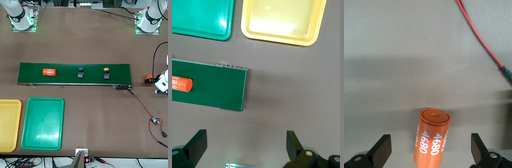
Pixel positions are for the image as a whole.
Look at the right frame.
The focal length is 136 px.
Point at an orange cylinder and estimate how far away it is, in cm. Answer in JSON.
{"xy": [431, 138], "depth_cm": 18.3}
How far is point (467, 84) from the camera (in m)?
0.21
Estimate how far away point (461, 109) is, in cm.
22.0
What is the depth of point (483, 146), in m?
0.12
